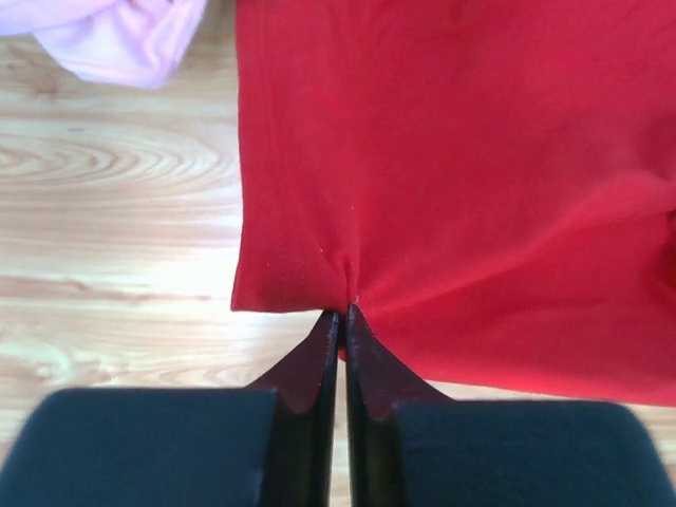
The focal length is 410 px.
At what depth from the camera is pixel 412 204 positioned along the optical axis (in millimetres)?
262

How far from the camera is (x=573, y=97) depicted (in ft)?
0.908

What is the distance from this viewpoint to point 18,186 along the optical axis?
0.342 meters

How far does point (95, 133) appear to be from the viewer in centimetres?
33.2

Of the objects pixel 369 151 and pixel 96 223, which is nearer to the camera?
pixel 369 151

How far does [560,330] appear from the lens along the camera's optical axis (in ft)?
0.873

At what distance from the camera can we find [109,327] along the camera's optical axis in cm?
38.3

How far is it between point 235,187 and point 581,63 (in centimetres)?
27.3

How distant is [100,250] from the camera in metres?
0.361

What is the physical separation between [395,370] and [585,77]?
283mm

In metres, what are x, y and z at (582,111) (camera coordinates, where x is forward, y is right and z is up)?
(0.278, 0.162, 0.099)

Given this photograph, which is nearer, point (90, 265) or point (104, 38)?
point (104, 38)

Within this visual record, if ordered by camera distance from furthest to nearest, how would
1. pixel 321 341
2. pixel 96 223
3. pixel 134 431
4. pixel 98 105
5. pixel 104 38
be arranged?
pixel 96 223 → pixel 98 105 → pixel 104 38 → pixel 321 341 → pixel 134 431

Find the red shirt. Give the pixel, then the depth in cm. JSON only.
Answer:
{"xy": [475, 158], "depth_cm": 27.5}

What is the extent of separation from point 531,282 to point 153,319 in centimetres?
32.4

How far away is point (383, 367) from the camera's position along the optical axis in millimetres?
88

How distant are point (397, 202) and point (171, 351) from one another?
0.882 ft

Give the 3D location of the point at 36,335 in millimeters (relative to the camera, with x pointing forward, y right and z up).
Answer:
(383, -290, -74)
